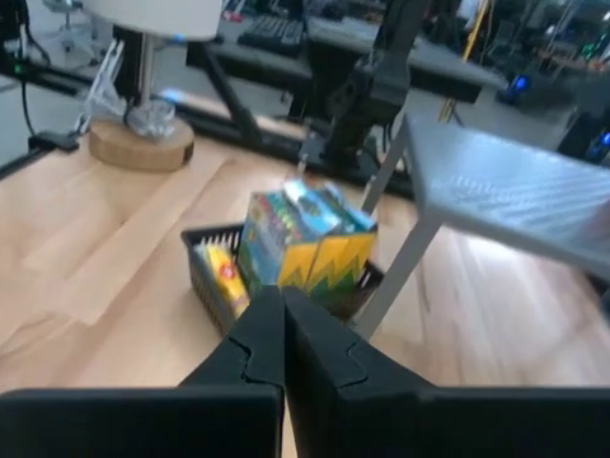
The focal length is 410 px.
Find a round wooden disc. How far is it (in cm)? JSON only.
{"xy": [120, 148], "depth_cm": 51.9}
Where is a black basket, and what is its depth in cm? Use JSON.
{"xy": [343, 304], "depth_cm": 36.1}
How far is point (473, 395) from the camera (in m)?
0.035
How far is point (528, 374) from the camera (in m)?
0.383
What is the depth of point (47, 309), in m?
0.325
